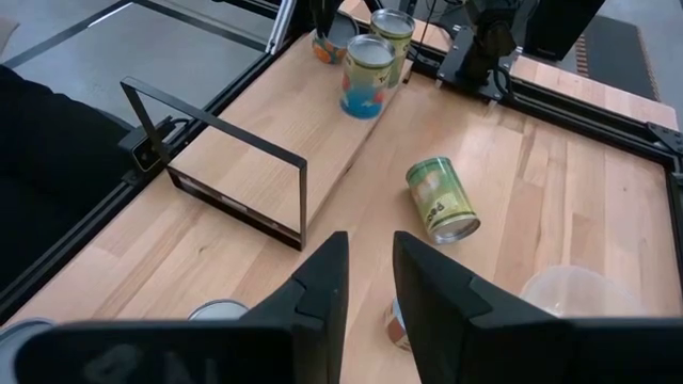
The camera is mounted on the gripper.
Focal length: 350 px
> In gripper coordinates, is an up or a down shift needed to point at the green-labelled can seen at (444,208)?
Down.
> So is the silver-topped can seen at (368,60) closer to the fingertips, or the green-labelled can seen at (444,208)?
The green-labelled can.
